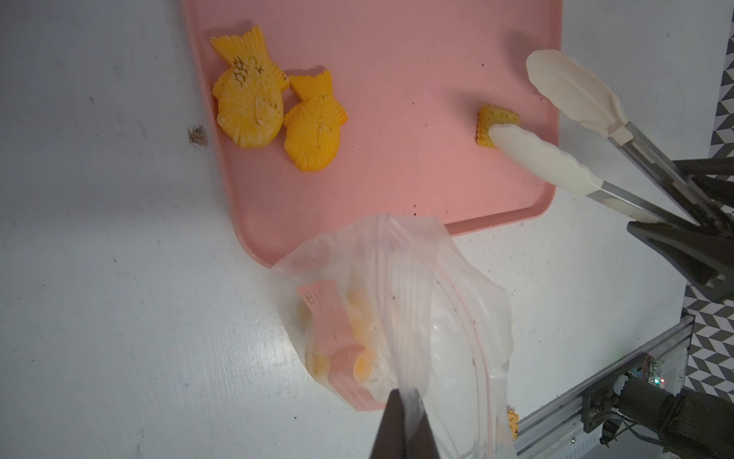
(1) Which of pixel column 111, row 103 and pixel column 548, row 257 is at the front, depth-wise?
Solution: It looks like pixel column 111, row 103 is nearer.
(2) Does the camera see pixel column 136, row 376 from a shorter distance than pixel column 563, row 364? Return a boolean.
Solution: True
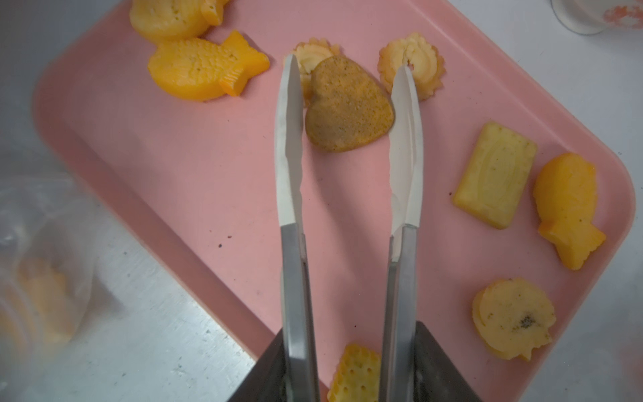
(3) Which of pixel column 493, row 348 and pixel column 383, row 47 is at the front, depth-wise?
Solution: It looks like pixel column 493, row 348 is nearer.
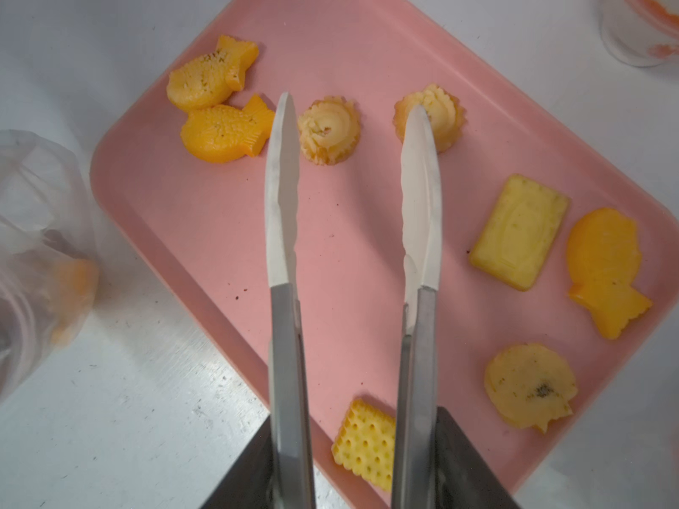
(4) Which of pixel column 160, row 91 and pixel column 313, row 336 is at the front, depth-wise?
Solution: It looks like pixel column 313, row 336 is nearer.
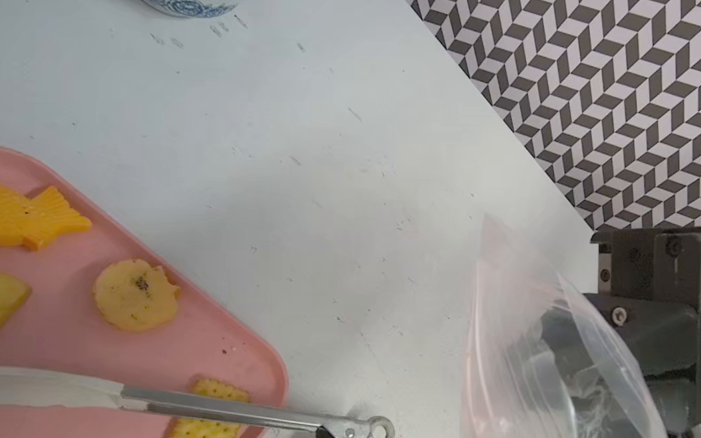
(5) Which of pixel column 102, row 244 and pixel column 694, row 377 is at the front, depth-wise?
Solution: It looks like pixel column 694, row 377 is nearer.
